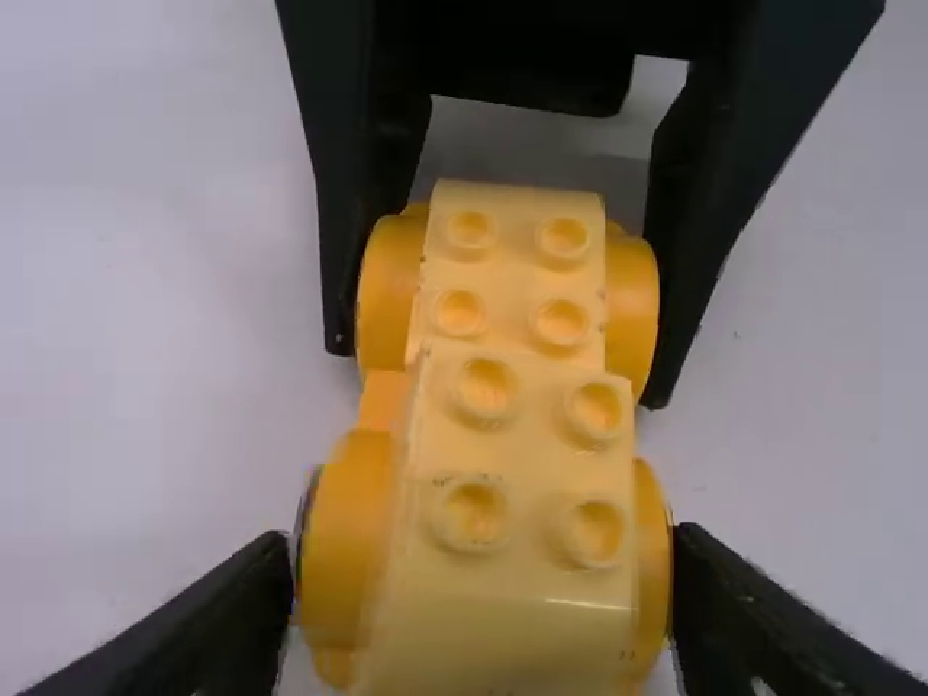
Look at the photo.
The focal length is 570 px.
whats the distance gripper tips -> the pale yellow block at (514, 254)
Around 5.2 cm to the pale yellow block at (514, 254).
Quick one: fingertip distance to the yellow plastic block at (508, 595)?
2.6 cm in a straight line.
